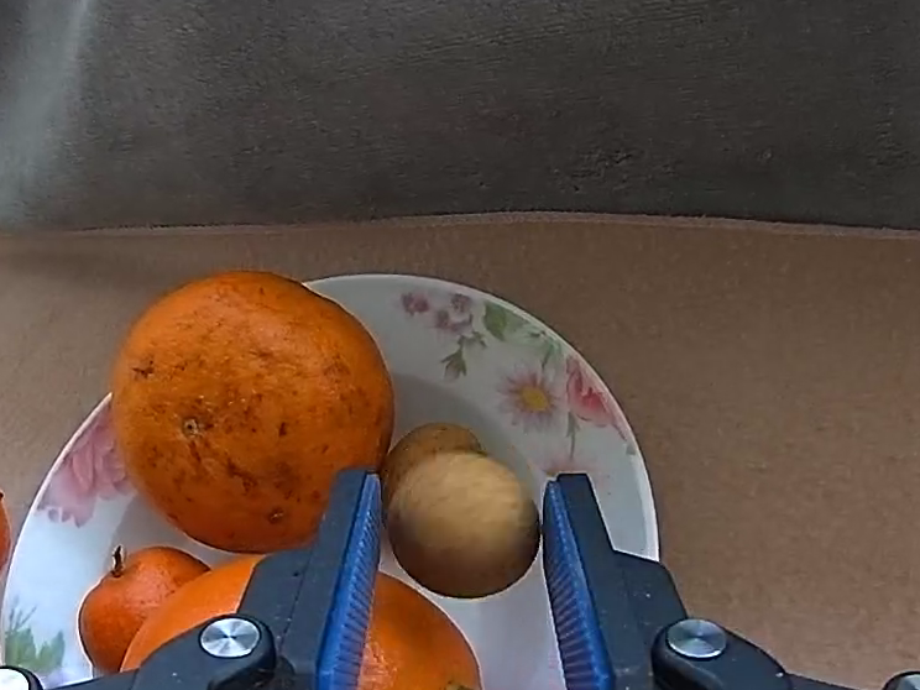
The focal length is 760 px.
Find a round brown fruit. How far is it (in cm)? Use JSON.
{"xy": [458, 522], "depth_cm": 11.0}
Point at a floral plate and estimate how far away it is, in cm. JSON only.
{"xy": [471, 360], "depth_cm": 20.4}
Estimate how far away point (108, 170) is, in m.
0.257
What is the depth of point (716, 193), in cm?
21.3
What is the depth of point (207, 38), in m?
0.202
